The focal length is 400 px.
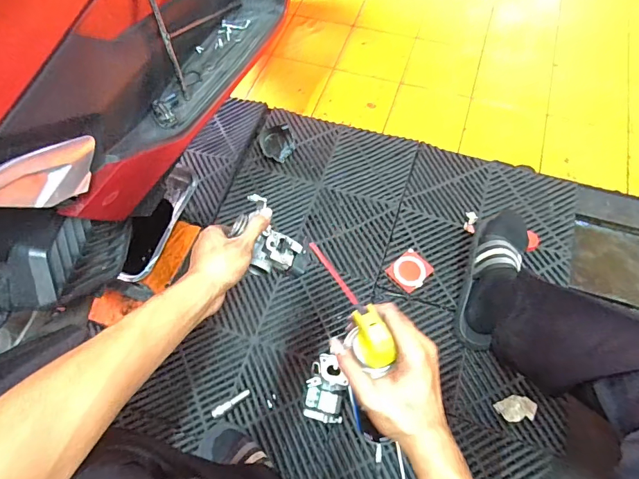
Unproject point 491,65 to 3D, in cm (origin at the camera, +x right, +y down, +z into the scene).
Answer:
(50.4, -51.2, 116.0)

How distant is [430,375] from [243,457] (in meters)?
0.443

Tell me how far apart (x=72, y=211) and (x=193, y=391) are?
1.473ft

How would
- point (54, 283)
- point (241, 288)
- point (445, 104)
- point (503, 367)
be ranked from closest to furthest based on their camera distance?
point (54, 283)
point (503, 367)
point (241, 288)
point (445, 104)

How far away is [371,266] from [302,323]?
198 millimetres

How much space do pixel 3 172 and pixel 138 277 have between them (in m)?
0.486

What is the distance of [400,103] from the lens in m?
1.107

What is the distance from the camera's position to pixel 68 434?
0.263 m

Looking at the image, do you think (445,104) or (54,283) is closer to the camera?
(54,283)

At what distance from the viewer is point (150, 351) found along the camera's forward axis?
336 millimetres

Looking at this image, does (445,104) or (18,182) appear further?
(445,104)

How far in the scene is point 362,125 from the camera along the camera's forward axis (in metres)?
1.070

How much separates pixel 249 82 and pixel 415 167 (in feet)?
1.797

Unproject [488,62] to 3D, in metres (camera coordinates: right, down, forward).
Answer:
(0.500, -0.522, 1.166)

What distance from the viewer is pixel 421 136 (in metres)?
1.039

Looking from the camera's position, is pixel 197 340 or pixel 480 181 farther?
pixel 480 181

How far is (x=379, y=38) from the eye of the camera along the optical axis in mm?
1222

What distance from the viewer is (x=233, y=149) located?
40.53 inches

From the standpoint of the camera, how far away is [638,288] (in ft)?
2.796

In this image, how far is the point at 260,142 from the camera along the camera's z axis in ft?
3.383

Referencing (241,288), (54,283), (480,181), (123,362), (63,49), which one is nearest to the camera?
(123,362)

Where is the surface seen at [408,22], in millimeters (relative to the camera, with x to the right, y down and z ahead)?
(286, -697, 1267)

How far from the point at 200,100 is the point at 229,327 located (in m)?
0.450
